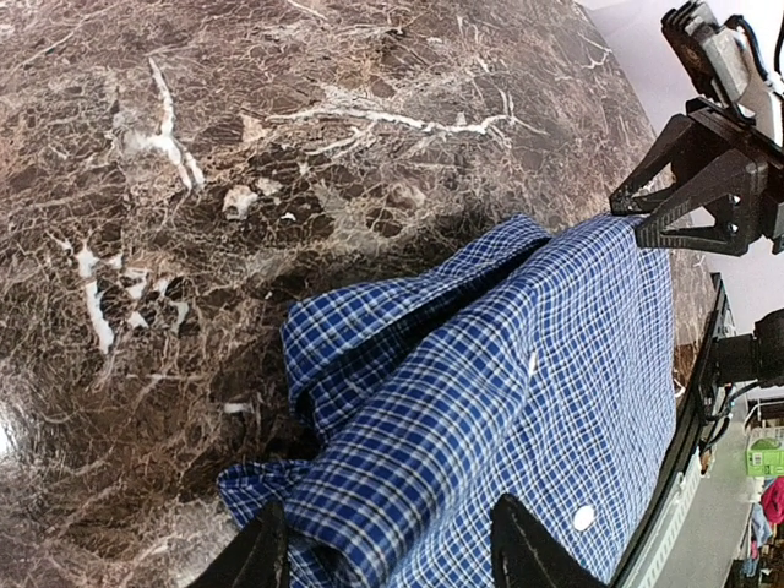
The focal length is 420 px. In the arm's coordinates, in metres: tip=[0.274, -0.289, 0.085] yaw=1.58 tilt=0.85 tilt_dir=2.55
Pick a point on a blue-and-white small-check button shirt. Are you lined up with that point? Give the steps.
Blue-and-white small-check button shirt: at (507, 370)
Spot straight below the gripper: (391, 518)
Gap right in the picture ≈ 0.057 m
Gap up in the picture ≈ 0.038 m
Picture right, in the arm's axes = (cos(yaw), sin(yaw)) = (cos(1.58), sin(1.58)) = (-0.009, 1.000)
Picture up, in the arm's axes = (-sin(yaw), cos(yaw)) = (-1.000, -0.009)
Move = gap right × picture right + gap up × picture up = 0.057 × (-0.009, 1.000) + 0.038 × (-1.000, -0.009) = (-0.039, 0.057) m
Target = tip + move = (0.274, -0.289) + (-0.039, 0.057) = (0.235, -0.232) m
Distance to move = √((-0.039)² + 0.057²) = 0.069 m
Lined up (within 0.02 m)? 0.069 ≥ 0.02, so no
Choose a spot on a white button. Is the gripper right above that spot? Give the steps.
White button: at (586, 515)
Spot straight below the gripper: (391, 518)
Gap right in the picture ≈ 0.126 m
Gap up in the picture ≈ -0.032 m
Picture right, in the arm's axes = (cos(yaw), sin(yaw)) = (cos(1.58), sin(1.58)) = (-0.009, 1.000)
Picture up, in the arm's axes = (-sin(yaw), cos(yaw)) = (-1.000, -0.009)
Move = gap right × picture right + gap up × picture up = 0.126 × (-0.009, 1.000) + (-0.032) × (-1.000, -0.009) = (0.031, 0.126) m
Target = tip + move = (0.274, -0.289) + (0.031, 0.126) = (0.305, -0.163) m
Distance to move = √(0.031² + 0.126²) = 0.130 m
Lined up (within 0.02 m)? 0.130 ≥ 0.02, so no
